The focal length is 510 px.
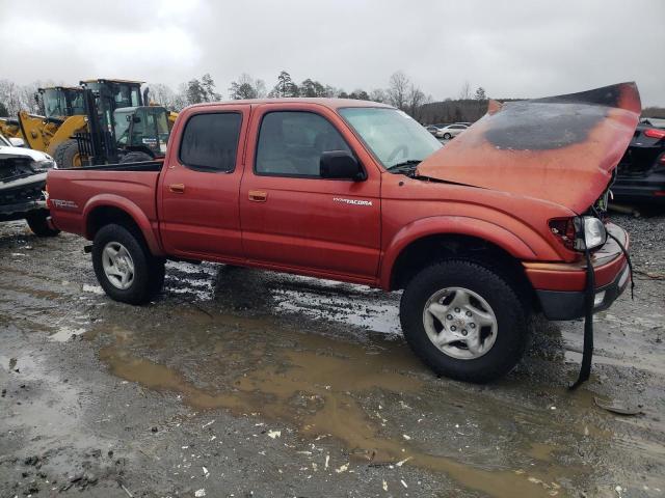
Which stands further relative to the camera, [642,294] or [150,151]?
[150,151]

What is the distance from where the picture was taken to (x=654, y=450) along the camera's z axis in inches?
111

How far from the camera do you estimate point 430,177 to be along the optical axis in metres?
3.56

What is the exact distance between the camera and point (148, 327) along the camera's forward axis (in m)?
4.67

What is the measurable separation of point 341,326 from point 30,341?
105 inches

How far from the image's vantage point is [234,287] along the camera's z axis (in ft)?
18.9

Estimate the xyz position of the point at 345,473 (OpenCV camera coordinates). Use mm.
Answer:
(68, 1171, 2680)

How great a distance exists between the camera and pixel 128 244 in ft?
16.5

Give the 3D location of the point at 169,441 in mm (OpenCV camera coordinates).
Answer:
(-938, 1112, 2969)

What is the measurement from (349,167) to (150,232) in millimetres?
2266

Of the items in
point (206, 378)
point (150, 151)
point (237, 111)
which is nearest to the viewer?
point (206, 378)

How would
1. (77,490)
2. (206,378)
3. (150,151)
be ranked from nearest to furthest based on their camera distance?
(77,490)
(206,378)
(150,151)

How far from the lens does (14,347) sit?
4305mm

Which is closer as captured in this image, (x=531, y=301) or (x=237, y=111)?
(x=531, y=301)

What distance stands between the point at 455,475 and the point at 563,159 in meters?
2.08

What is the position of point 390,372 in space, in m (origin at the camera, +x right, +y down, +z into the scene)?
(0.42, 0.90, 3.74)

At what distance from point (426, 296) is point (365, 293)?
1933 mm

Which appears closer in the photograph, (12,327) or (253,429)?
(253,429)

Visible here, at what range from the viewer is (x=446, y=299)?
3551 mm

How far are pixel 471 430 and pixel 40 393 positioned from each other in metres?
2.88

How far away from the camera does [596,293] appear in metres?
3.19

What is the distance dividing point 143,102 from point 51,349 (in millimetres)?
12696

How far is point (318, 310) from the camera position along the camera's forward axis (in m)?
4.99
